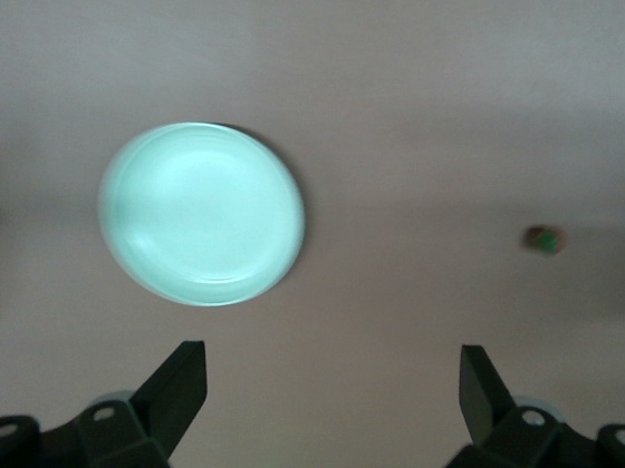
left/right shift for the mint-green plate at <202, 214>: Left by 6.3 inches.
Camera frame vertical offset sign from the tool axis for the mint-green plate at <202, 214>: Up.
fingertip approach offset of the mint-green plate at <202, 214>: 12.0 inches.
